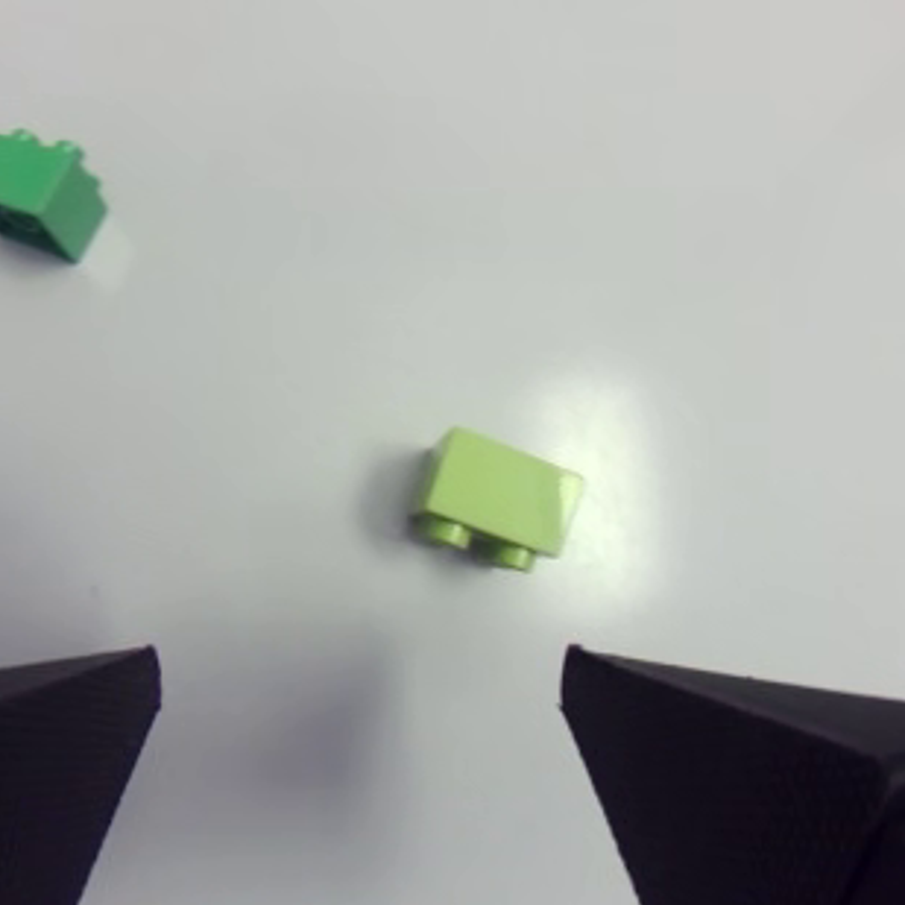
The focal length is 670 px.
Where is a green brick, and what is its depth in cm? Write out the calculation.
Location: (496, 502)
Edges: (427, 477), (567, 528)
Size in the image = √((567 - 427)² + (528 - 477)²) = 149 px
Physical size ≈ 3.3 cm
Distance = focal length × physical size / size in the image = 670 × 3.3 / 149 = 14.8 cm
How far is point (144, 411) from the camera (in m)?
0.17
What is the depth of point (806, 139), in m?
0.19
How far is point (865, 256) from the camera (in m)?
0.19
